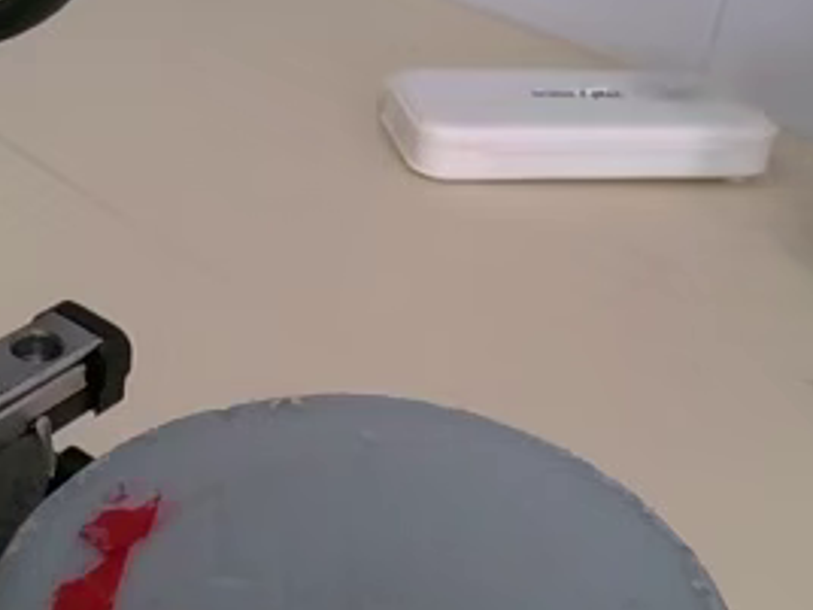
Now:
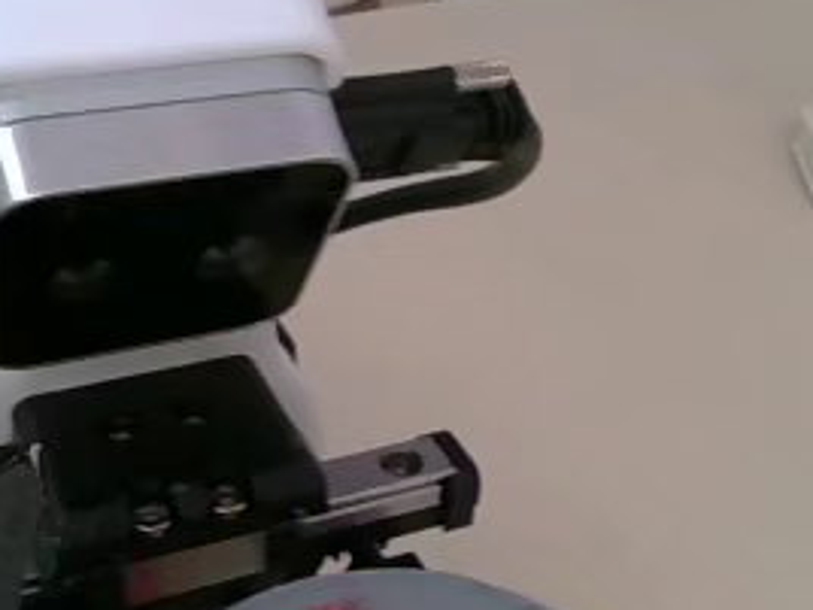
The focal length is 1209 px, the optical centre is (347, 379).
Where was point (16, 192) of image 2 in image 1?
moved
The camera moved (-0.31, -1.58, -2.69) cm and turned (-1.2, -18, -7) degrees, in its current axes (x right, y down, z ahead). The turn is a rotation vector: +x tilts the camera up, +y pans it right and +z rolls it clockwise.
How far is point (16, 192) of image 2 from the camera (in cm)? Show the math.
Match in image 1: it moved, so can't triangulate
Depth by eye ≈ 12.5 cm
